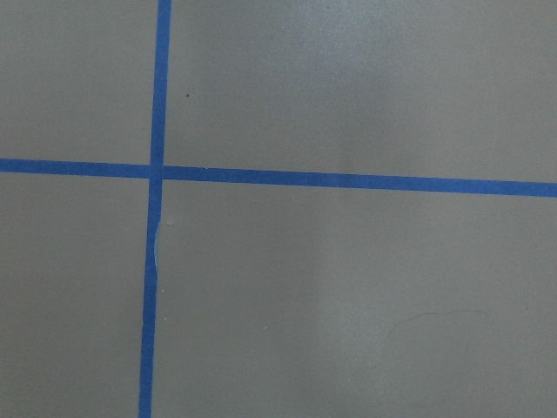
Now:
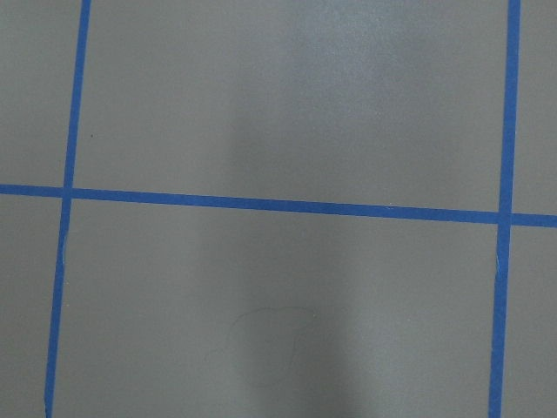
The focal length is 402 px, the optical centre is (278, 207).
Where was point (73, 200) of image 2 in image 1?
[165, 182]
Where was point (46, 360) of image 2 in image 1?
[138, 389]
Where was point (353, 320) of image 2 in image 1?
[539, 324]
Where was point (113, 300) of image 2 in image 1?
[227, 309]
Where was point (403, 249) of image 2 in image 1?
out of view
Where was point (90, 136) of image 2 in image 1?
[186, 95]
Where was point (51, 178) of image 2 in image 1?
[133, 154]
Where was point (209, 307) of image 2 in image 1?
[355, 315]
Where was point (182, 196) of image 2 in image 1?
[316, 174]
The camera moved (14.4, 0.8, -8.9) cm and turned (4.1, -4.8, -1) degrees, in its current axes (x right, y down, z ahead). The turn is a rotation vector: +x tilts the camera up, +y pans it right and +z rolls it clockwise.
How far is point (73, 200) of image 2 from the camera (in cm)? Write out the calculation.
In image 1: (165, 182)
Lens distortion: small
With the camera's turn undone = (165, 182) rotated by (-4.1, 4.8, 1) degrees = (201, 209)
Disparity in x = 201 - 73 = 128 px
Pixels from centre = 201 - 278 = -77 px
Depth = (focal length × move right - pixels from centre × move ahead) / disparity = (402 × 14.4 - (-77) × (-8.9)) / 128 = (5788.8 - 685.3) / 128 = 5103.5 / 128 = 39.9 cm
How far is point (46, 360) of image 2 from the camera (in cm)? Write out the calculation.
In image 1: (138, 389)
Lens distortion: small
With the camera's turn undone = (138, 389) rotated by (-4.1, 4.8, 1) degrees = (167, 417)
Disparity in x = 167 - 46 = 121 px
Pixels from centre = 167 - 278 = -111 px
Depth = (focal length × move right - pixels from centre × move ahead) / disparity = (402 × 14.4 - (-111) × (-8.9)) / 121 = (5788.8 - 987.9) / 121 = 4800.9 / 121 = 39.7 cm
